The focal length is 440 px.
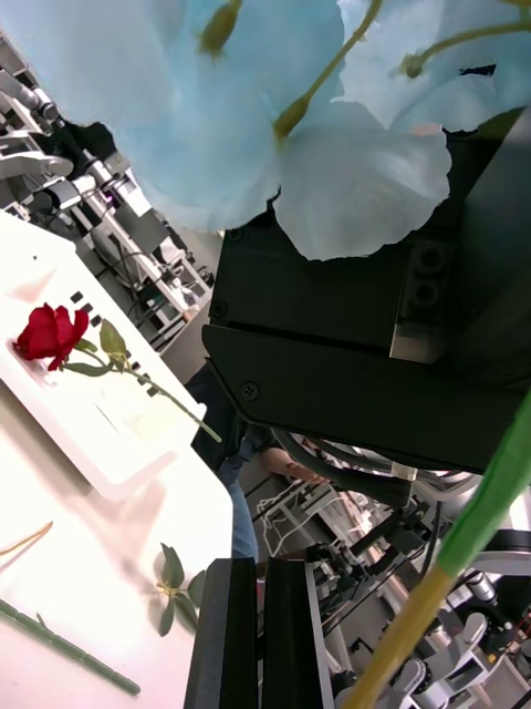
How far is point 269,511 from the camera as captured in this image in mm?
3860

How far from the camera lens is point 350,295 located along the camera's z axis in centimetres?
9.0

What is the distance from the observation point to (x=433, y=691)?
1.80 m

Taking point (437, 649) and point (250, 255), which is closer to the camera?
point (250, 255)

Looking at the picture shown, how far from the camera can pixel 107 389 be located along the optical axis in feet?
2.37

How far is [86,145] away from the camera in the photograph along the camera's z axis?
74.02 inches

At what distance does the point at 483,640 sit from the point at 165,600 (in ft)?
6.45

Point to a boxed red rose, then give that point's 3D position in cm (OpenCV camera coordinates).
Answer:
(50,331), at (-27.0, -2.9, 54.9)

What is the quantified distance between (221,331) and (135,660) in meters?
0.42

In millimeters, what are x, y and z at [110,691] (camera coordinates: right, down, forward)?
(-122, 269, 342)

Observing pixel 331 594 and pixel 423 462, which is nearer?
pixel 423 462

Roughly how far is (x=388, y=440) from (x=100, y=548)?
17.84 inches

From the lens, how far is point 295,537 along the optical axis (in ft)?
12.81

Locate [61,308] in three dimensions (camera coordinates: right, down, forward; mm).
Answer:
(-263, -61, 565)

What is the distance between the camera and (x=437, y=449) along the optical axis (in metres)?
0.09

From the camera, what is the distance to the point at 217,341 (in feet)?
0.31

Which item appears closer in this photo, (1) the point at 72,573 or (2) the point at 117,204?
(1) the point at 72,573

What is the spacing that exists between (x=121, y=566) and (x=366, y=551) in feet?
3.05
